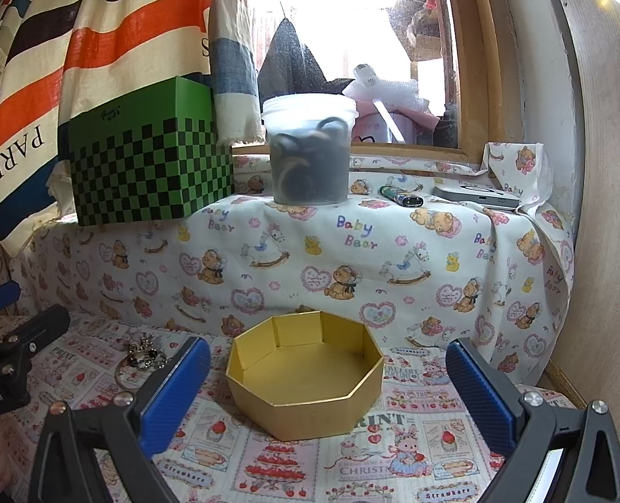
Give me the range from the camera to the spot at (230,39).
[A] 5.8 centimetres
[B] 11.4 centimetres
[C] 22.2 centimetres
C
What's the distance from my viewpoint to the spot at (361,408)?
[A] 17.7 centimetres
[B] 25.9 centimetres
A
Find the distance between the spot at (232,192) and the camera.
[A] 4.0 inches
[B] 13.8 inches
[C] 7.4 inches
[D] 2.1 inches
B
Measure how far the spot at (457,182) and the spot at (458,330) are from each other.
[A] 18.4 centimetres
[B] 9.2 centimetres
A
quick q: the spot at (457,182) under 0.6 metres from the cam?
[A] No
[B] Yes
B
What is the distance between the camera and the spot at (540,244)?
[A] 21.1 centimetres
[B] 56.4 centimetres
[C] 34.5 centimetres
A
